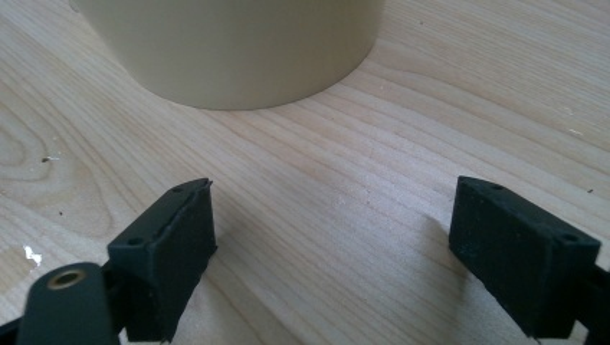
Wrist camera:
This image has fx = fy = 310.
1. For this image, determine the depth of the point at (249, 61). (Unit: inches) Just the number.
4.2
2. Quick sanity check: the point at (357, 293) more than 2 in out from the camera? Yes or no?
Yes
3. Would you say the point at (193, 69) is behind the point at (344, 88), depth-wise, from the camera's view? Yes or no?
No
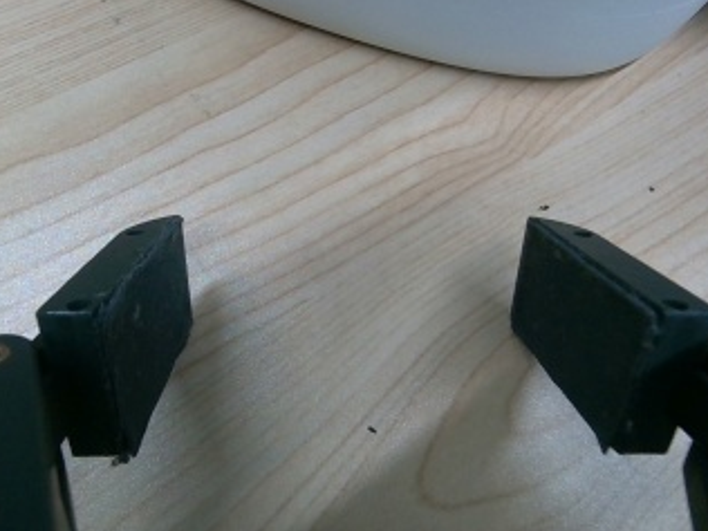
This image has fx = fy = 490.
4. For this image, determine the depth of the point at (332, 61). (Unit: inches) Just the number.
5.4
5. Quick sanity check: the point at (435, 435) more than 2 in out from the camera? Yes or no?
Yes
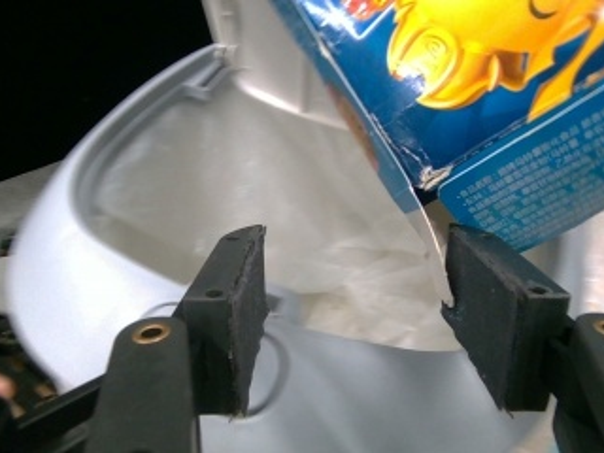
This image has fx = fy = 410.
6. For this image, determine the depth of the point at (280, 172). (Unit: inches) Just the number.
10.3
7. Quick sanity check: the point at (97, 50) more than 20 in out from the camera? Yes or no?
Yes
